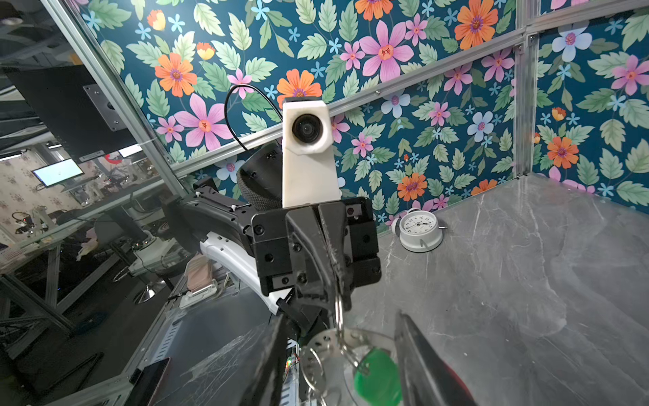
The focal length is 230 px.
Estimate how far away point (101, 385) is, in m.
0.566
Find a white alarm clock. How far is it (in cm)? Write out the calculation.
Location: (417, 231)
Endpoints: (406, 213), (431, 249)
Span in pixels = sqrt((431 - 406)^2 + (249 - 213)^2) = 44 px
Physical span ≈ 12.0 cm
Distance = focal length * physical span / span in pixels = 230 * 12.0 / 44 = 62.7 cm
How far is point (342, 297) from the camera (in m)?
0.116
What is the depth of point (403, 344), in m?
0.086
